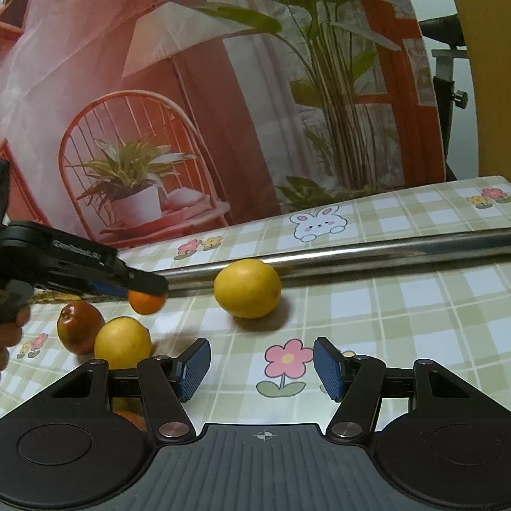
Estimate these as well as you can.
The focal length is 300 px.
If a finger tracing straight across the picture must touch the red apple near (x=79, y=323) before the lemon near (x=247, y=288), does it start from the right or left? Left
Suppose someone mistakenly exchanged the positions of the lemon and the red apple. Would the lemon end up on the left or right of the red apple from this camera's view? Left
